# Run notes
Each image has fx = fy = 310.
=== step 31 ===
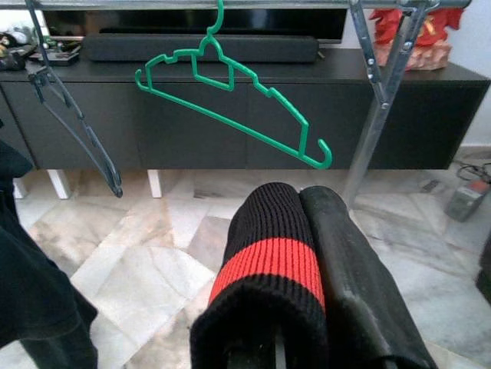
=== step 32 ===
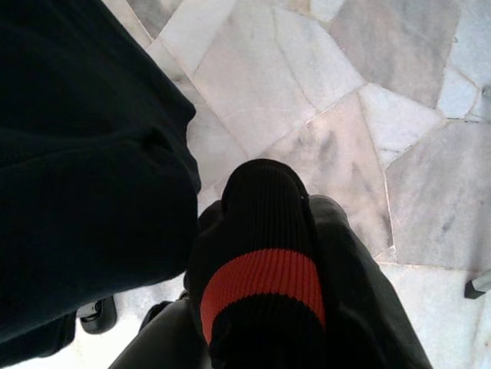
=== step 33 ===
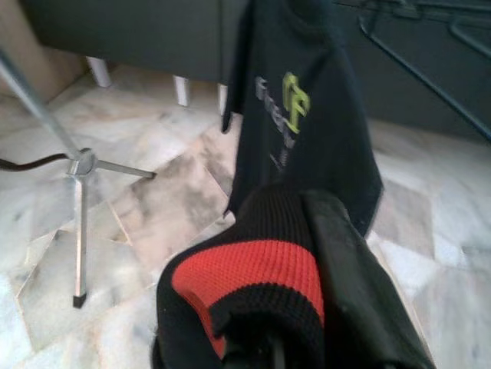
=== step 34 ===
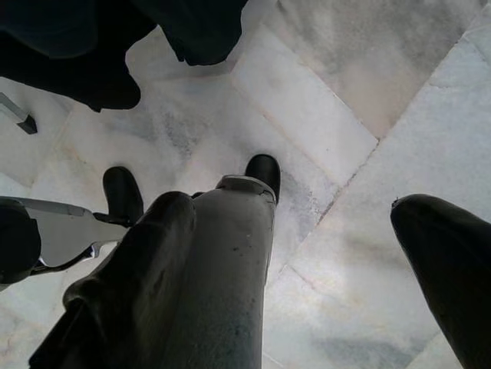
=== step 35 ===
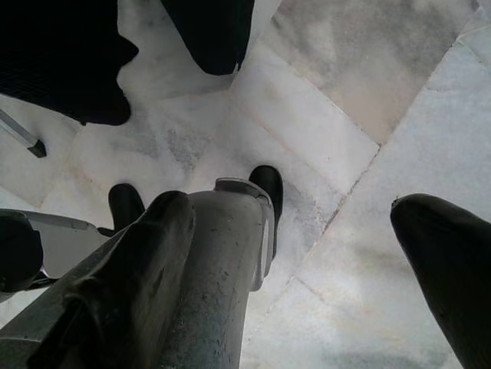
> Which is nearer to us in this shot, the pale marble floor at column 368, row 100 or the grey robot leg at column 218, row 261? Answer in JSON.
{"estimate": "grey robot leg"}
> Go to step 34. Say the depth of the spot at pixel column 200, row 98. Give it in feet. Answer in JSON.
{"estimate_ft": 2.0}
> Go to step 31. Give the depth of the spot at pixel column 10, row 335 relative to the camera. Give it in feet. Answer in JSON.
{"estimate_ft": 1.3}
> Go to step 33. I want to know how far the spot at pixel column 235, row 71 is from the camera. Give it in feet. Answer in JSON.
{"estimate_ft": 1.6}
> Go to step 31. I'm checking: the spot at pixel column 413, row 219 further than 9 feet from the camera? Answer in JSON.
{"estimate": false}
